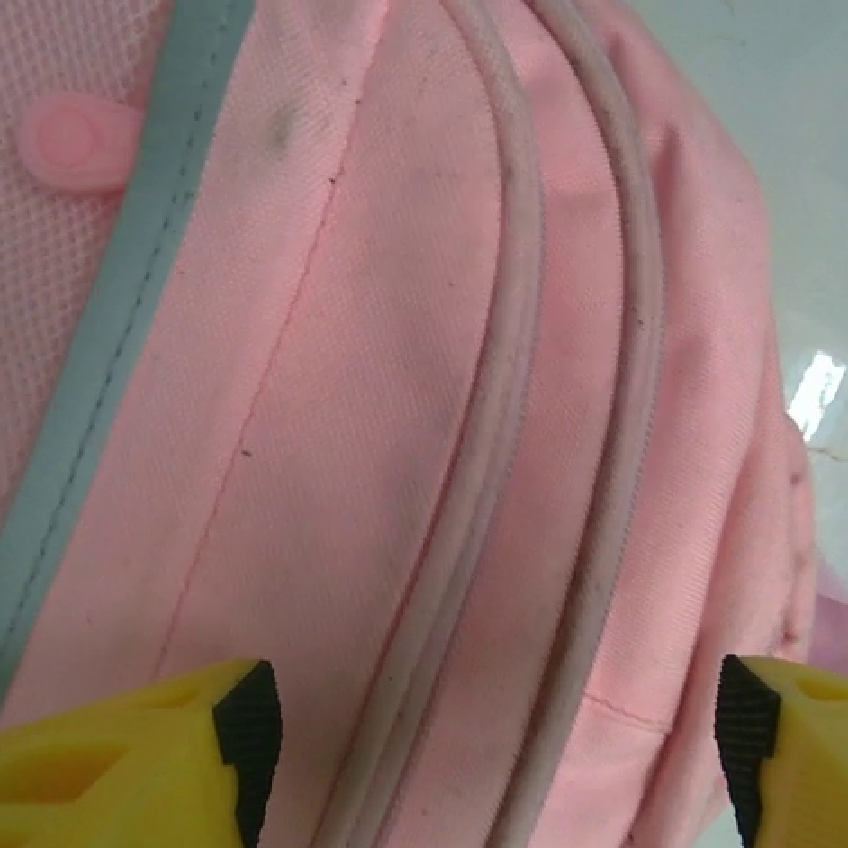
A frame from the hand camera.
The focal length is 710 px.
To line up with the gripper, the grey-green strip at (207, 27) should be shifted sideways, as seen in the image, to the right.
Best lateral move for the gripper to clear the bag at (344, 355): right.
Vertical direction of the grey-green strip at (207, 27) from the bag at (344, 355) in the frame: up
